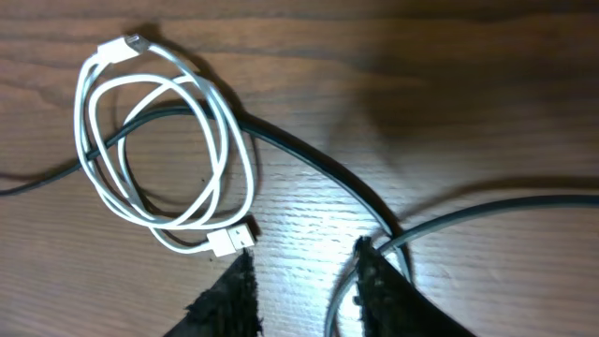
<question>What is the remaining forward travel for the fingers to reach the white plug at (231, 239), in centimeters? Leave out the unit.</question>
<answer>5.8</answer>
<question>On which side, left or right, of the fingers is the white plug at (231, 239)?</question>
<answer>left</answer>
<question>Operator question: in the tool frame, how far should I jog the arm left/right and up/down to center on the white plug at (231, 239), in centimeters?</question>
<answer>3.5 to the left / 3.0 down</answer>
